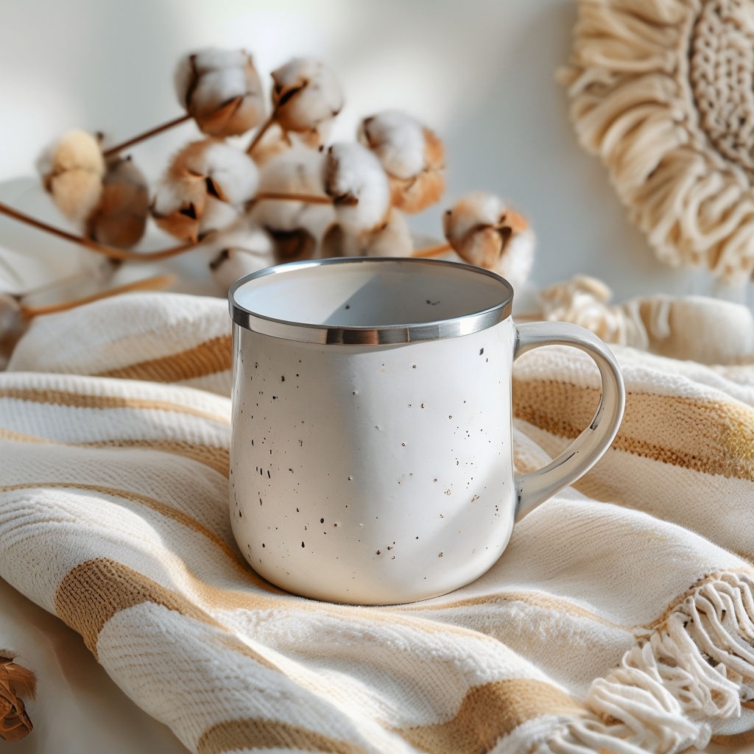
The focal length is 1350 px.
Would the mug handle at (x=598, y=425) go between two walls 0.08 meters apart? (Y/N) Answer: Y
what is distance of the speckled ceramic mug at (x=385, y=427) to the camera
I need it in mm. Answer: The camera is 392 millimeters from the speckled ceramic mug at (x=385, y=427).
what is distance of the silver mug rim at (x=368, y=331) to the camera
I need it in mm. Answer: Roughly 383 millimeters from the viewpoint.
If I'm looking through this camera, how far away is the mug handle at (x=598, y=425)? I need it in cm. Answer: Around 43.3 centimeters.
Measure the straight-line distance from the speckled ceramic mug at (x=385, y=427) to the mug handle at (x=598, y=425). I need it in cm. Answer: About 8.0 centimeters, straight-line.
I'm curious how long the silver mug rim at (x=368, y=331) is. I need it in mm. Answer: I'd guess 81 millimeters.
